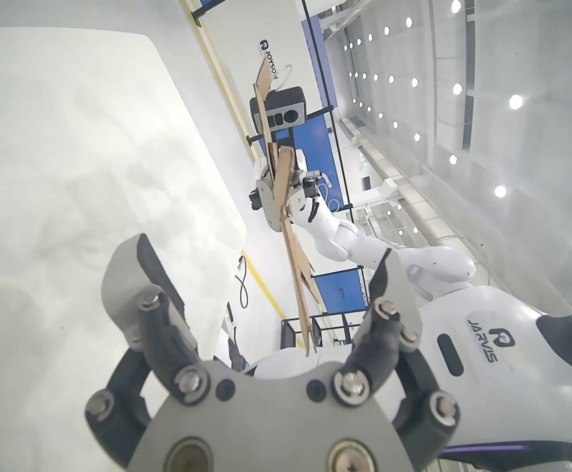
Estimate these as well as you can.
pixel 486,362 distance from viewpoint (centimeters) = 28.5
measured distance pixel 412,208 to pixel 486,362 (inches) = 232.7
